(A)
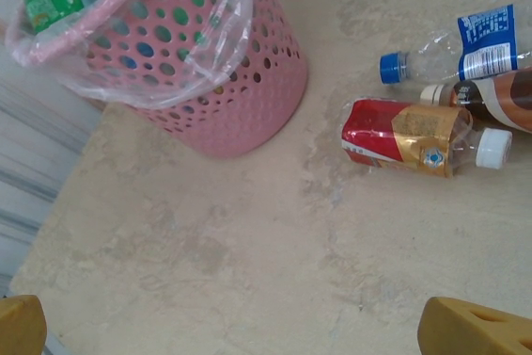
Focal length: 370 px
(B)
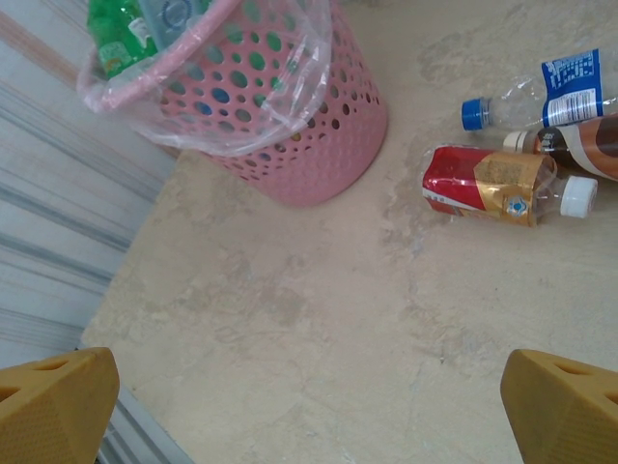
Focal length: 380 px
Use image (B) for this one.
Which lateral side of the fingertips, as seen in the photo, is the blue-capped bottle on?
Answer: right
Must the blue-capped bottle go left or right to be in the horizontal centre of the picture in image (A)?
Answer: left
